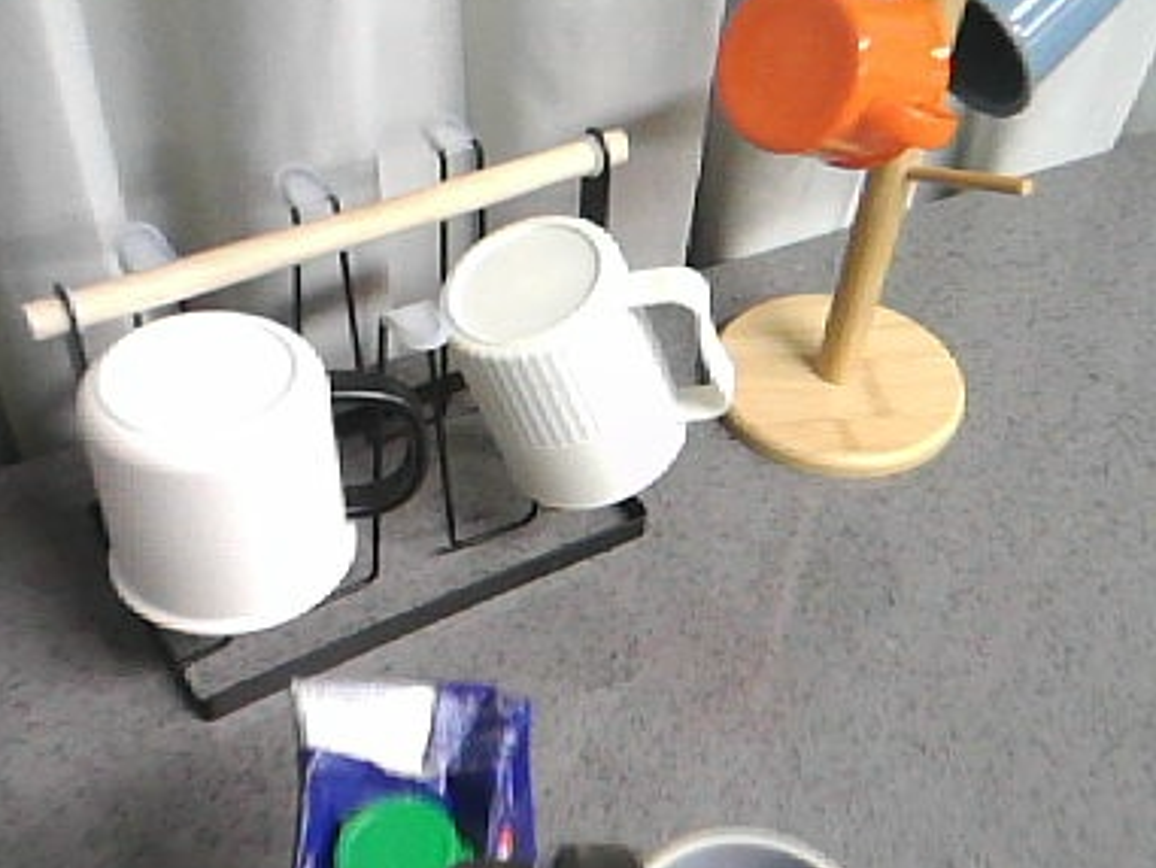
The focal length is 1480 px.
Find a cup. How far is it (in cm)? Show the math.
Pixel: (584, 405)
Edges: (533, 221), (655, 479)
Apparent size = √((655 − 533)² + (479 − 221)²) = 285 px
Physical size ≈ 11.9 cm
Distance from the camera = focal length × physical size ÷ apparent size = 1480 × 11.9 ÷ 285 = 61.8 cm
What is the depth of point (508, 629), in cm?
67.8
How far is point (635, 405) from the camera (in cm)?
60.7
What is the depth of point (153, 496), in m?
0.521
